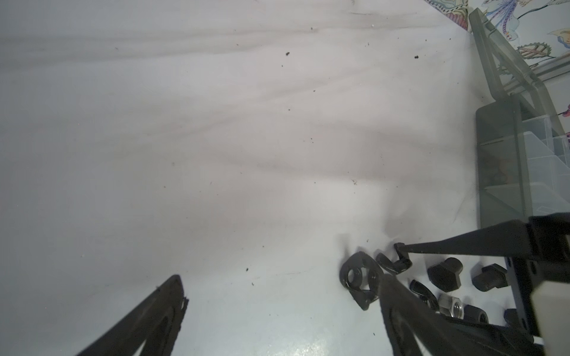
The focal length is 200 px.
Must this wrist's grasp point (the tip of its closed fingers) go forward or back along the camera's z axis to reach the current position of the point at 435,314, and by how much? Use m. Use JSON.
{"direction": "back", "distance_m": 0.026}

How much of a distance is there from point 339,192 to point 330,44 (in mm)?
143

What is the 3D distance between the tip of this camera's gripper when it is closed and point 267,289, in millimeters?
52

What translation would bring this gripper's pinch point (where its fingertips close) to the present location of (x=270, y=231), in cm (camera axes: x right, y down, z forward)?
(-0.9, -1.0, 5.2)

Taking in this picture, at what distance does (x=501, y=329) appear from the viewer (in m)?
0.149

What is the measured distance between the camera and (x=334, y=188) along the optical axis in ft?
0.583

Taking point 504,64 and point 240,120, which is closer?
point 240,120

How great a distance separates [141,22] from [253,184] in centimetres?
12.6

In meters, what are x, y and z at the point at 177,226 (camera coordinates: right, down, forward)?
(-0.065, 0.031, 0.123)

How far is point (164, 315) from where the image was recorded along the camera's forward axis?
80mm

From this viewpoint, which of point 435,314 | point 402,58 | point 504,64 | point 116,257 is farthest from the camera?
point 504,64

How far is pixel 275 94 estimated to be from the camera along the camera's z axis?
0.548ft

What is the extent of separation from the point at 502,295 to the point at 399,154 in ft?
0.806

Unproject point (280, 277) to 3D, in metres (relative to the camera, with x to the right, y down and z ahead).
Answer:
(-0.001, 0.071, 0.145)

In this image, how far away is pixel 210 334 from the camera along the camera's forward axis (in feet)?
0.397

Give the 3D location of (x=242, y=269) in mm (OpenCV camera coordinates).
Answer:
(-27, 60, 135)

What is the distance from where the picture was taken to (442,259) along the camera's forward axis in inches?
8.97

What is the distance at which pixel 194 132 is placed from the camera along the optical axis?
13.5 cm

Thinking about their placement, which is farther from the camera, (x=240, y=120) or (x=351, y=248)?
(x=351, y=248)

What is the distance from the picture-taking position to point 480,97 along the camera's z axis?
34.0cm

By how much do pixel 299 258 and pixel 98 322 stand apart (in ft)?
0.392

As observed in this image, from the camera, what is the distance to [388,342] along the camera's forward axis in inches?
6.99

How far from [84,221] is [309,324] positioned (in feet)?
0.509

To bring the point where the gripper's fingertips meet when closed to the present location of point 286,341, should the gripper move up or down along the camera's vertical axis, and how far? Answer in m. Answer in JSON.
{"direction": "down", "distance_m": 0.060}

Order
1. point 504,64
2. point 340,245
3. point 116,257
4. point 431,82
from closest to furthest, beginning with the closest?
1. point 116,257
2. point 340,245
3. point 431,82
4. point 504,64

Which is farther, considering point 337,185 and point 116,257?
point 337,185

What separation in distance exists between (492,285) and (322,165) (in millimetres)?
257
